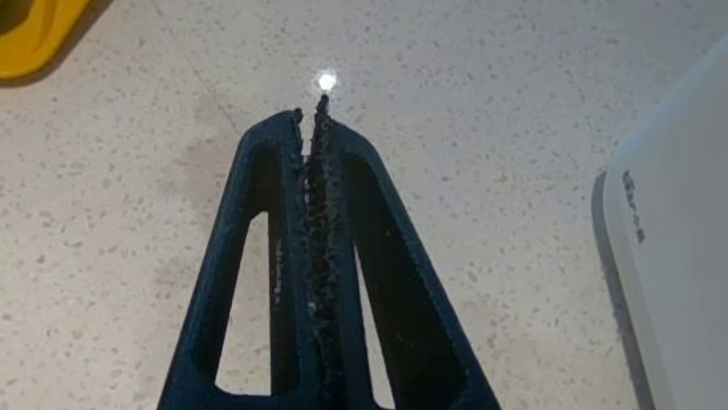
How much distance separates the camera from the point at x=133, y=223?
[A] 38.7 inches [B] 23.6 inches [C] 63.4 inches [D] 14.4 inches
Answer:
D
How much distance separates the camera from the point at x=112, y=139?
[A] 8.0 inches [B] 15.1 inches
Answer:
B
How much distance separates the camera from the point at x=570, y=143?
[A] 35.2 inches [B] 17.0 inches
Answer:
B
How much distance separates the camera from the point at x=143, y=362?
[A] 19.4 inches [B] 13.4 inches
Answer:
B
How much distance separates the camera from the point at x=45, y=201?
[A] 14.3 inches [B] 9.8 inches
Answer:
A
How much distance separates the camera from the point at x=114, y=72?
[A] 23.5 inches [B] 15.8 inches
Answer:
B
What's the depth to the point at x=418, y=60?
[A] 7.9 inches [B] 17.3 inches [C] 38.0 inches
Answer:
B
